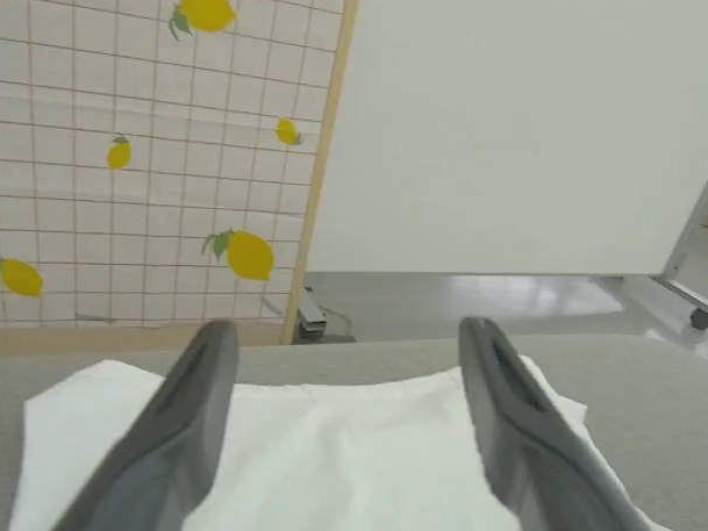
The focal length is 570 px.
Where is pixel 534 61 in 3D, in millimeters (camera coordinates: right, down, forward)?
(352, -403, 1165)

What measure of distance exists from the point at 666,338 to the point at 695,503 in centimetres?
126.2

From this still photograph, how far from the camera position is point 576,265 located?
150.9 cm

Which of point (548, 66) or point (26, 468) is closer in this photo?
point (26, 468)

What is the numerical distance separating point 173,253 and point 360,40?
0.489m

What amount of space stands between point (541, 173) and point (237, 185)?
2.453 feet

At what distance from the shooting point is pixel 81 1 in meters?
0.682

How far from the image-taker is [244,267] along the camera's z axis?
3.080 feet

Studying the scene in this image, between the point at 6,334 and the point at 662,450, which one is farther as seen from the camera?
the point at 6,334

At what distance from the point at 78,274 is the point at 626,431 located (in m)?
0.749

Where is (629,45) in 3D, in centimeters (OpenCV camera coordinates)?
(57.2, -45.8, 123.9)

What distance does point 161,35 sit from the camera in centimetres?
73.2

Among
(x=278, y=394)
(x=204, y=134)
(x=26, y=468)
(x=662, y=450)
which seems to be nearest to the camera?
(x=26, y=468)

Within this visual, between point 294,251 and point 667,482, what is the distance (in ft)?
2.204

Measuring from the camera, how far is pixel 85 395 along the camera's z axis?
1.045 ft

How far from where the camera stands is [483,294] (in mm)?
1477

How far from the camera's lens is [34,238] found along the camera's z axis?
79.0 cm

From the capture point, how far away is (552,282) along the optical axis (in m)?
1.649

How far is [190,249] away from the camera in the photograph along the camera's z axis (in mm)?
885

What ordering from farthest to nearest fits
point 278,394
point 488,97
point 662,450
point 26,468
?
point 488,97
point 662,450
point 278,394
point 26,468

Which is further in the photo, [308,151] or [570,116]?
[570,116]

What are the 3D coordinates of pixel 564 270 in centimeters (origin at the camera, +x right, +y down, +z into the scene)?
(53.8, 1.3, 150.1)

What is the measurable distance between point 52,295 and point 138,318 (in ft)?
0.440
